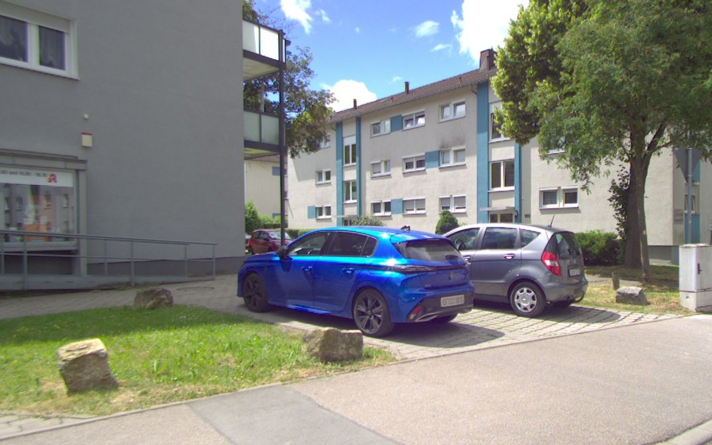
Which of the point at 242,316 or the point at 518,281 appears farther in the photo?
the point at 518,281

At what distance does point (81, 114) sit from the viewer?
13.3 metres

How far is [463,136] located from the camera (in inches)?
1181

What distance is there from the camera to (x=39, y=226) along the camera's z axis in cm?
1245

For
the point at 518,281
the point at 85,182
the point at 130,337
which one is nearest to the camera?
the point at 130,337

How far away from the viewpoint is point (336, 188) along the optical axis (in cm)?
4005

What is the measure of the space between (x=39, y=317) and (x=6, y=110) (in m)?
6.26

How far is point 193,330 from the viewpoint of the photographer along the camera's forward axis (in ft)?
23.2

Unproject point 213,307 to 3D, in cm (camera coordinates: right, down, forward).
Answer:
(-233, 136, 906)

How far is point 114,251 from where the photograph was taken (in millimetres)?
13731

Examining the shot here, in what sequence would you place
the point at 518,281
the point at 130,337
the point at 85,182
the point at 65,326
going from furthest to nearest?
the point at 85,182
the point at 518,281
the point at 65,326
the point at 130,337

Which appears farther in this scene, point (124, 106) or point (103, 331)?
point (124, 106)

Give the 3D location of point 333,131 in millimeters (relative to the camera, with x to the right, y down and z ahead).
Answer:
(-1550, -6588, 40559)

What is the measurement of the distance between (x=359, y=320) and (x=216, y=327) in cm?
192

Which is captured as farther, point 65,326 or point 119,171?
point 119,171

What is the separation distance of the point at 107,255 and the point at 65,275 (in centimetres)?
208

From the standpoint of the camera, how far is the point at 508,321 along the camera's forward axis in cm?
830

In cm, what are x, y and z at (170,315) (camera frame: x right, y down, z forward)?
(-271, 133, 812)

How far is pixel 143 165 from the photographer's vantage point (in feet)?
46.9

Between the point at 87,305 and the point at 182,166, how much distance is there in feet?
21.3

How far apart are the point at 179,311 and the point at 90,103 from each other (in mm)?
7345

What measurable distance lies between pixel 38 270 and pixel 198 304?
566cm

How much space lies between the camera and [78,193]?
1279cm
